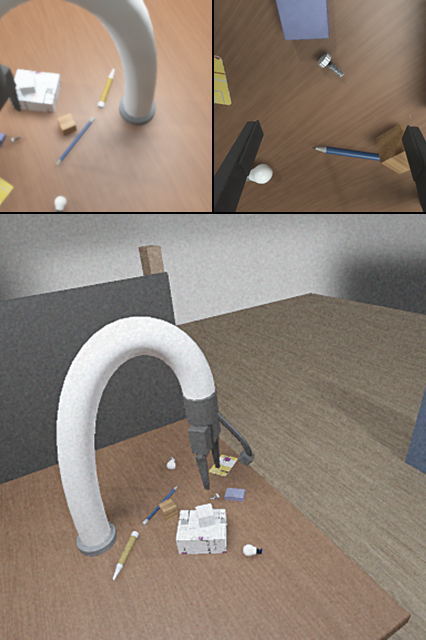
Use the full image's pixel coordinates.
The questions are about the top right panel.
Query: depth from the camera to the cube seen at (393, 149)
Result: 19.2 cm
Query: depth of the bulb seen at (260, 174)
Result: 25.4 cm
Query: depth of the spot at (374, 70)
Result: 16.1 cm
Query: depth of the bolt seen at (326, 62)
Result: 14.7 cm
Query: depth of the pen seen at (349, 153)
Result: 23.3 cm
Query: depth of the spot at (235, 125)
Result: 22.2 cm
